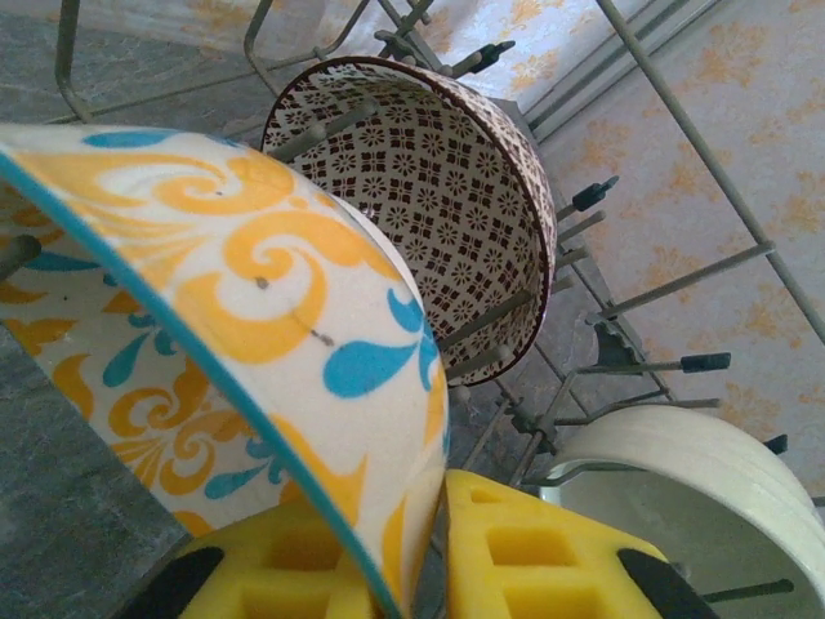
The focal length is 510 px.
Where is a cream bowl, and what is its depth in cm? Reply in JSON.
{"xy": [696, 477], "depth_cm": 17.9}
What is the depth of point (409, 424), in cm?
7.2
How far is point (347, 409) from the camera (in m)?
0.062
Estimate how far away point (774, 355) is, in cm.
43.0
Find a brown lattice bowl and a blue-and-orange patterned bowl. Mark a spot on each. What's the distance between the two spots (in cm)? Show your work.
Brown lattice bowl: at (438, 219), depth ~ 21.0 cm
Blue-and-orange patterned bowl: at (258, 297), depth ~ 5.9 cm
Offset in the image plane ~ 4.4 cm
Depth offset = 21.0 - 5.9 = 15.1 cm
Straight-line distance = sqrt(offset in the image plane**2 + depth offset**2) = sqrt(4.4**2 + 15.1**2) = 15.7 cm
